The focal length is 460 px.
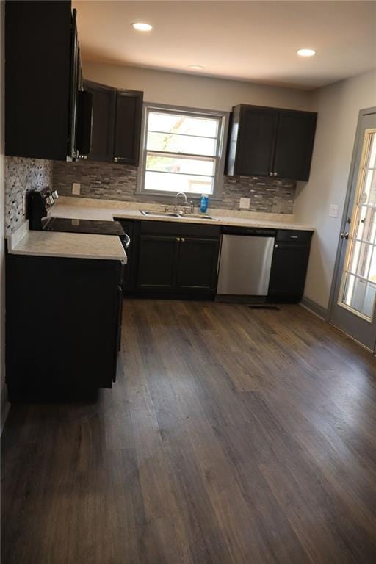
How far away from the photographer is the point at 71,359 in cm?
256

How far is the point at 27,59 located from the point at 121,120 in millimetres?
2557

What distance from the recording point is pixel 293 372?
3348 mm

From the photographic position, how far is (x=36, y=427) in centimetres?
236

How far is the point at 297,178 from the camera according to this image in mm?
5223

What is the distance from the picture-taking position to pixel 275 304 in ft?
17.0

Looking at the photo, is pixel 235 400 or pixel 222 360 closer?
pixel 235 400

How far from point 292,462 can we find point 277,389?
799 mm

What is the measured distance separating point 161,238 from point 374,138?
2.17m

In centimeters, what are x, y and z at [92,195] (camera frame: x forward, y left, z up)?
(506, 104, 94)

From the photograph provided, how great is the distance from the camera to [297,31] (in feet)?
10.6

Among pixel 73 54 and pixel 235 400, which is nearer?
pixel 73 54

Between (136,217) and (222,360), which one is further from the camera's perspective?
(136,217)

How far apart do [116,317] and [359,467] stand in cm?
147

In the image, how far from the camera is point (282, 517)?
1.90 meters

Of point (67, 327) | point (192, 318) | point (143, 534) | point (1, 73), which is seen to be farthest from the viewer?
point (192, 318)

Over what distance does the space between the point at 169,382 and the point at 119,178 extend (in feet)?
9.23

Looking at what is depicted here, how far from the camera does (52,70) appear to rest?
7.36 feet

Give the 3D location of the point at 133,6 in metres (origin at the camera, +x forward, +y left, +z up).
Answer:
(3.03, 0.36, 1.80)

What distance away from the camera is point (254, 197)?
5.46 metres

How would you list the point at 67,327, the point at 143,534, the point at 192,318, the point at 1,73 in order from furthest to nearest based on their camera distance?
the point at 192,318 > the point at 67,327 > the point at 1,73 > the point at 143,534

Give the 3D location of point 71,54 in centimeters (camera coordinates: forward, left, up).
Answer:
(222, 56, 109)

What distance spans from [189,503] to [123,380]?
1.17m
